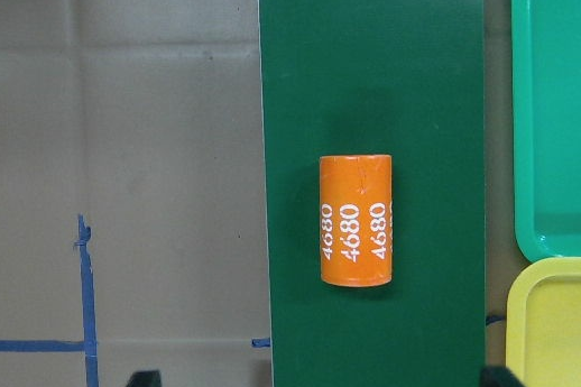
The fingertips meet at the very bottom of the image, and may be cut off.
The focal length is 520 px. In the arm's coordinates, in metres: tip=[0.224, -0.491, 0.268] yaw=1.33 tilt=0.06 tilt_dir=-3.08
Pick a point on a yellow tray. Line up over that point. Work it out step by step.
Yellow tray: at (572, 305)
Spot straight below the gripper: (303, 267)
Offset right in the image: about 0.221 m
Offset up in the image: about -0.047 m
Image right, in the arm's axes = (cos(yaw), sin(yaw)) = (cos(1.33), sin(1.33)) = (0.238, 0.971)
Image up, in the arm's axes = (-sin(yaw), cos(yaw)) = (-0.971, 0.238)
Move = offset right * image right + offset up * image up = 0.221 * (0.238, 0.971) + (-0.047) * (-0.971, 0.238) = (0.098, 0.203) m
Target = tip + move = (0.224, -0.491) + (0.098, 0.203) = (0.322, -0.288) m
Length of the move = sqrt(0.098^2 + 0.203^2) = 0.225 m
Lined up already (within 0.02 m)? 0.225 >= 0.02, so no
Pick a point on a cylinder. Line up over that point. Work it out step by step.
Cylinder: at (356, 182)
Spot straight below the gripper: (303, 267)
Offset right in the image: about 0.033 m
Offset up in the image: about 0.060 m
Image right, in the arm's axes = (cos(yaw), sin(yaw)) = (cos(1.33), sin(1.33)) = (0.238, 0.971)
Image up, in the arm's axes = (-sin(yaw), cos(yaw)) = (-0.971, 0.238)
Move = offset right * image right + offset up * image up = 0.033 * (0.238, 0.971) + 0.060 * (-0.971, 0.238) = (-0.050, 0.046) m
Target = tip + move = (0.224, -0.491) + (-0.050, 0.046) = (0.174, -0.445) m
Length of the move = sqrt((-0.050)^2 + 0.046^2) = 0.068 m
Lined up already (within 0.02 m)? 0.068 >= 0.02, so no
